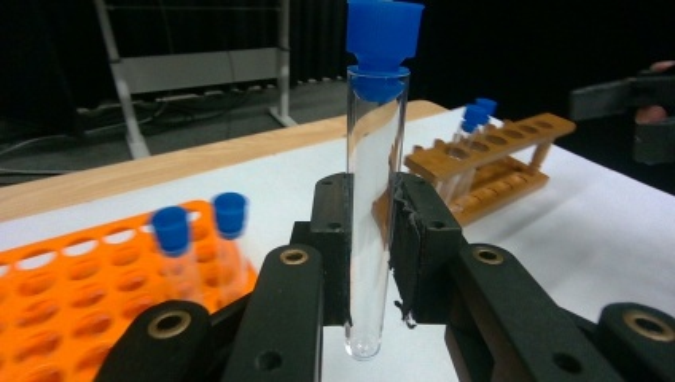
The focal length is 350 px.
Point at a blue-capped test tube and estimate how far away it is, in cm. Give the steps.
Location: (169, 222)
Opposite edges: (162, 259), (193, 253)
Apparent size = sqrt((193 - 162)^2 + (259 - 253)^2) = 32 px
Real size ≈ 1.4 cm
Depth = focal length * real size / apparent size = 350 * 1.4 / 32 = 15.3 cm
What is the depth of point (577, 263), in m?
0.326
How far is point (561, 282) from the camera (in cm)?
30.3
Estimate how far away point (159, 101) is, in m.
1.968
